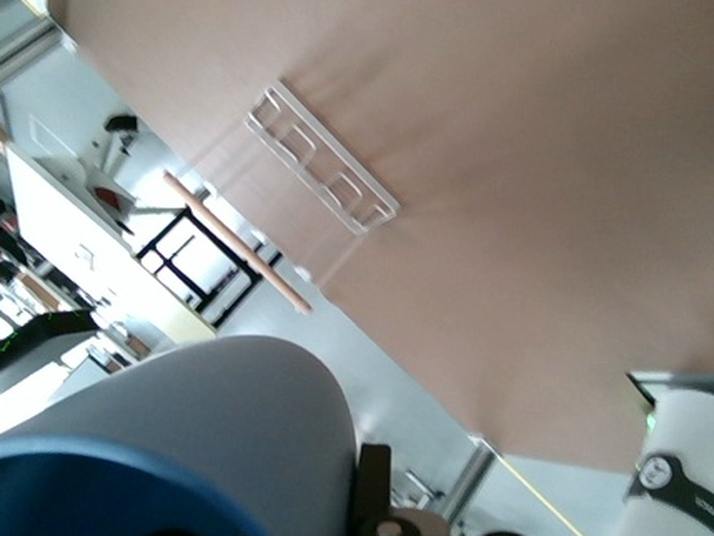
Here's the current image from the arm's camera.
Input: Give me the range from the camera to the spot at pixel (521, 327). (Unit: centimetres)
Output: It's roughly 90.1 centimetres from the lens.
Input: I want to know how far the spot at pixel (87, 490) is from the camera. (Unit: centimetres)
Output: Its depth is about 16.4 centimetres.
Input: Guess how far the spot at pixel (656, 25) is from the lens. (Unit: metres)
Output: Around 0.445 metres.
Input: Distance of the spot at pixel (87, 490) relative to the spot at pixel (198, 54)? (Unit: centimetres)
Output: About 82.2 centimetres.
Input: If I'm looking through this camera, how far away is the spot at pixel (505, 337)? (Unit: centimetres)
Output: The depth is 95.3 centimetres.
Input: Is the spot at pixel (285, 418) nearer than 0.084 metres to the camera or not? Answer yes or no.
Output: No.
